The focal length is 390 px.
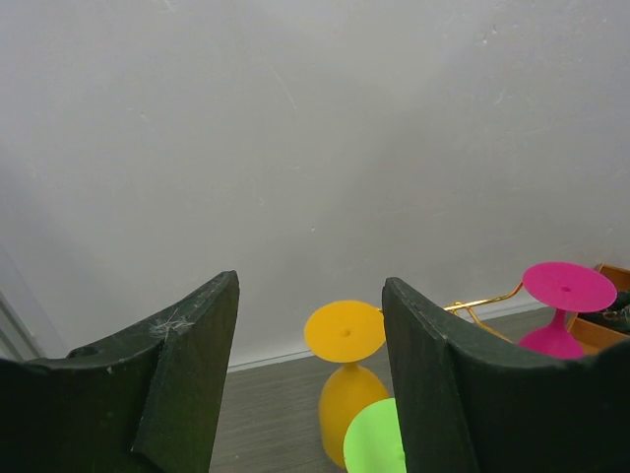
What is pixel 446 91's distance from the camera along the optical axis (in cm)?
51.2

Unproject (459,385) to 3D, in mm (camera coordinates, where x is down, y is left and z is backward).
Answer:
(27, -27, -72)

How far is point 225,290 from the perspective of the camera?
129mm

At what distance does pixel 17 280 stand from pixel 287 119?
46.3cm

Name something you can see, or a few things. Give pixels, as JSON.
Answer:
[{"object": "orange glass", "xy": [345, 335]}]

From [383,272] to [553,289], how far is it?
305 mm

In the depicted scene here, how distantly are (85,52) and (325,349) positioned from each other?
1.394 feet

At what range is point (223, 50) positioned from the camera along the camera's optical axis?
17.93 inches

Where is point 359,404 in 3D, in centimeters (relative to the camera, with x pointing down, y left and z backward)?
(16.3, -4.4, -37.8)

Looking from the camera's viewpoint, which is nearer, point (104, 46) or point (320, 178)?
point (104, 46)

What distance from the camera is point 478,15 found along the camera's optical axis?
47.1 centimetres

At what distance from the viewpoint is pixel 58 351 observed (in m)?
0.635

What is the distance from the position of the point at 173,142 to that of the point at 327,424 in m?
0.387

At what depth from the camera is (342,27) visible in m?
0.459

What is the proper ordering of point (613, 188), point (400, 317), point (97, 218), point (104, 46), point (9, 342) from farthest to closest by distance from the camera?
point (613, 188) > point (9, 342) > point (97, 218) > point (104, 46) > point (400, 317)

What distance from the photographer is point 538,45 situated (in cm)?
49.8

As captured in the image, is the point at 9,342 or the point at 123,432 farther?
the point at 9,342

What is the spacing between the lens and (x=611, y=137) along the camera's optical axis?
0.577 m
